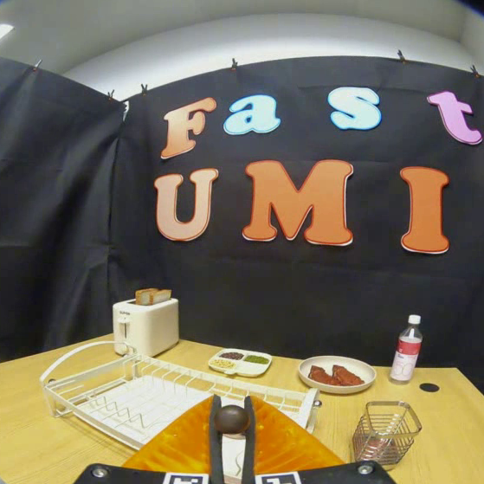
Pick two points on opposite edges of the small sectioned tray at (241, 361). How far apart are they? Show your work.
Physical span ≈ 15.7 cm
Edge pixels: (208, 360), (270, 365)
Span in pixels = √((270 - 208)² + (365 - 360)²) = 62 px
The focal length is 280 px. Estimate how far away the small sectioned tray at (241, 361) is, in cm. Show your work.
Depth = focal length · physical span / span in pixels = 280 · 15.7 / 62 = 70.9 cm
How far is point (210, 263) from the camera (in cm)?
96.1
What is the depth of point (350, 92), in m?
0.708
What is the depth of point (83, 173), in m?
1.014
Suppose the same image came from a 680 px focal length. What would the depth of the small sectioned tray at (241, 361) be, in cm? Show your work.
Depth = focal length · physical span / span in pixels = 680 · 15.7 / 62 = 172.2 cm
